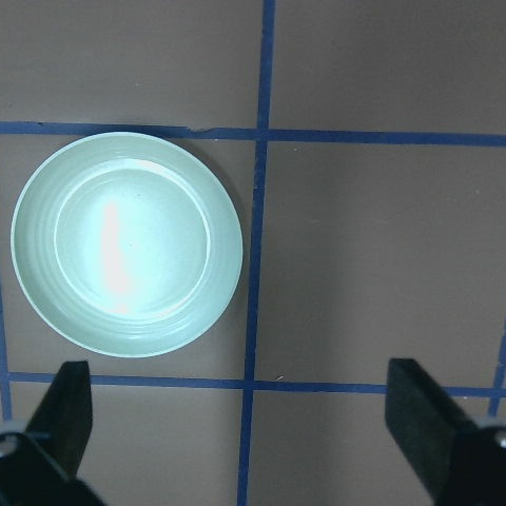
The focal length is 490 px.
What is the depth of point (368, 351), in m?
0.467
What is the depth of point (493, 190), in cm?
42.6
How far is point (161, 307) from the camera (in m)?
0.450
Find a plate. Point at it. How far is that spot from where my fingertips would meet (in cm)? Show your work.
Where the fingertips would meet: pixel (237, 371), depth: about 15.9 cm
Plate: pixel (127, 242), depth: about 43.7 cm
Ahead = object depth - fingertip depth = 43.7 - 15.9 = 27.8 cm
Right of the fingertips: about -7.8 cm
Down from the fingertips: about -4.6 cm
Total distance = sqrt(ahead^2 + right^2 + down^2) = sqrt(27.8^2 + (-7.8)^2 + (-4.6)^2) = 29.2 cm
